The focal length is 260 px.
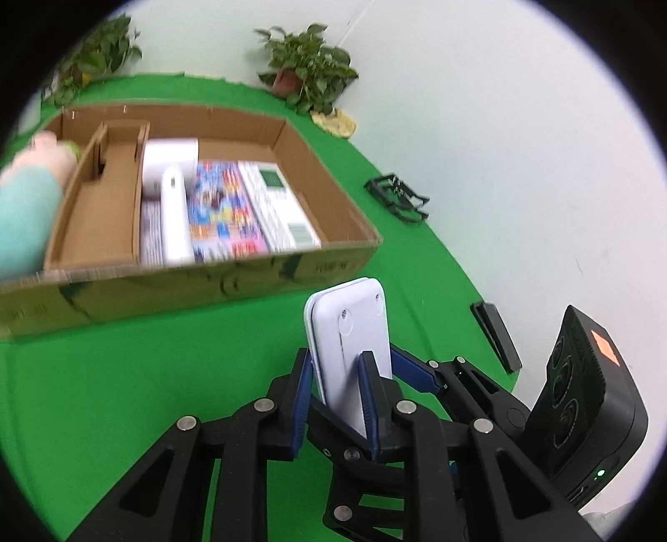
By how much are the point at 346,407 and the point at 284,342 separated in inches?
5.54

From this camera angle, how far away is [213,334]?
22.3cm

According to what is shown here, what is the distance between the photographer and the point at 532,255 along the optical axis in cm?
47.8

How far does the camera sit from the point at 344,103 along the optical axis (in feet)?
3.009

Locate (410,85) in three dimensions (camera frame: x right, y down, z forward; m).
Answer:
(0.260, -0.703, 0.649)

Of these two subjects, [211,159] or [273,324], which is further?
[211,159]

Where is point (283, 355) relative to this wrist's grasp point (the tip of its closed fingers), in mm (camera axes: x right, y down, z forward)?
(-48, 25, 111)

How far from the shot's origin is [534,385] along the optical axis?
0.480 meters

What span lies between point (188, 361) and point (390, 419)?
0.627ft

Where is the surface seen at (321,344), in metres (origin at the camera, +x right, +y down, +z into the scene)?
(-0.006, 0.023, 0.114)

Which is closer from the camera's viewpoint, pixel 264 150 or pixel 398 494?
pixel 398 494

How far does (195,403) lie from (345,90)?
123.6 cm

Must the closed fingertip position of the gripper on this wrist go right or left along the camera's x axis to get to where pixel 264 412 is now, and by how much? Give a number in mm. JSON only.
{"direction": "left", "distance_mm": 22}

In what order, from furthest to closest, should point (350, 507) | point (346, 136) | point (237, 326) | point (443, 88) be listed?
point (346, 136)
point (443, 88)
point (237, 326)
point (350, 507)

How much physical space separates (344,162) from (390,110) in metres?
0.314

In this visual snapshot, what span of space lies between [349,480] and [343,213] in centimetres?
31.6

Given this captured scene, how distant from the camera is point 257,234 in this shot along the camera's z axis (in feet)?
0.880

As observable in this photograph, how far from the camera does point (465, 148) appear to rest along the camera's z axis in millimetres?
566

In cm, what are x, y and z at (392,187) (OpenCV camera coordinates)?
(16.1, -29.2, 67.3)

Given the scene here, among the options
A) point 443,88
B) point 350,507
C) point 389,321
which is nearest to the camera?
point 350,507

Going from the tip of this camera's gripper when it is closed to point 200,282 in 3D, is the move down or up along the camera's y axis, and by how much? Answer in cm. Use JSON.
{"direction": "up", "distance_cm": 4.2}

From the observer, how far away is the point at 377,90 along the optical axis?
0.763 meters

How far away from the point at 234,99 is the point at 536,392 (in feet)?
4.302

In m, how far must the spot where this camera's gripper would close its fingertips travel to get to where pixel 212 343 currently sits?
0.142

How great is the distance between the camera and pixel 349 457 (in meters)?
0.083

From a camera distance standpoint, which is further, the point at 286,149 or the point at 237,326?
the point at 286,149

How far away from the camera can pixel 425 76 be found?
0.596 metres
